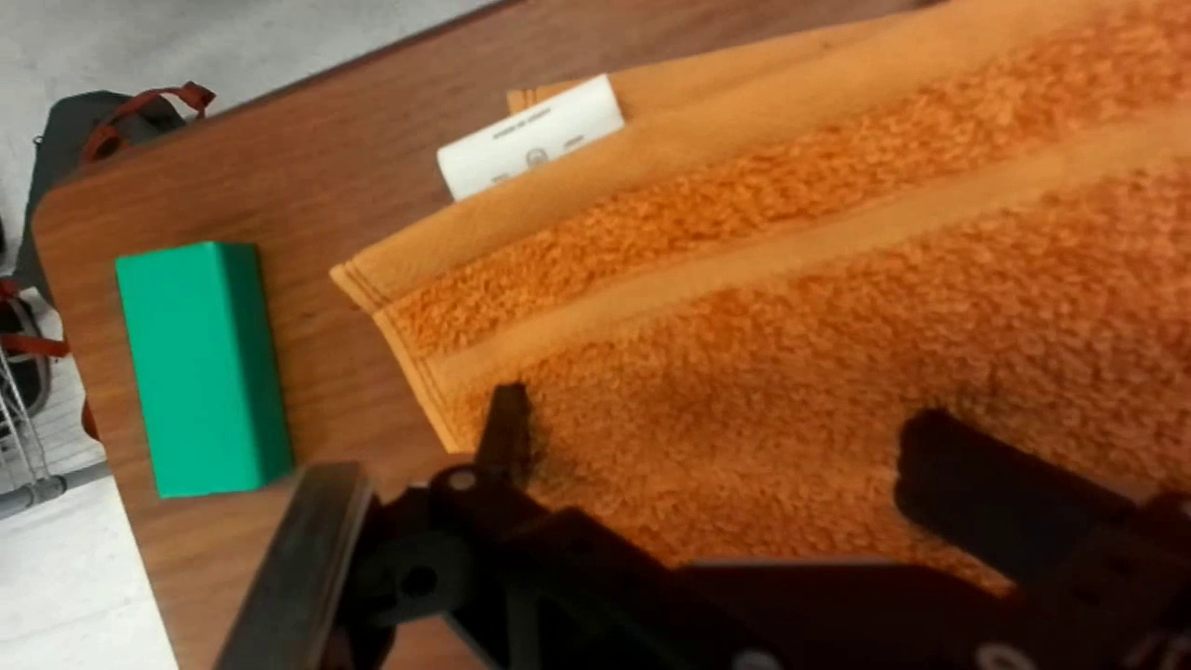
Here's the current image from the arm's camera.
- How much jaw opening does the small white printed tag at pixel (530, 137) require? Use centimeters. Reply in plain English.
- 1.3 centimetres, roughly.
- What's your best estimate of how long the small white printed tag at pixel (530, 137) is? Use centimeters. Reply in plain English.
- About 4.4 centimetres.
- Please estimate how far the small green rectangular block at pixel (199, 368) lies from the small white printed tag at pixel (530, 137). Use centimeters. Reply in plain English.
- I get 9.9 centimetres.
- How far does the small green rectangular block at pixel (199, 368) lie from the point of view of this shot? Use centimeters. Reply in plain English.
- 16.8 centimetres.
